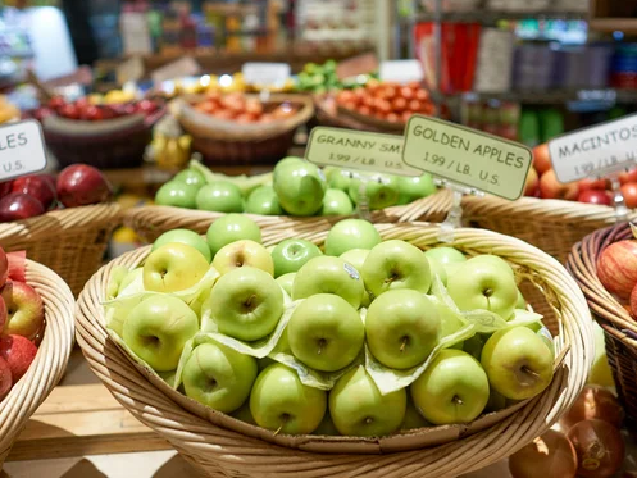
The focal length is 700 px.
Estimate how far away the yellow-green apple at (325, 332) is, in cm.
91.5
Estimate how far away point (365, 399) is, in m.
0.914
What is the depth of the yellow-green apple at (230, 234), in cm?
136.1
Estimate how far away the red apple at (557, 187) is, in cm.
186.3
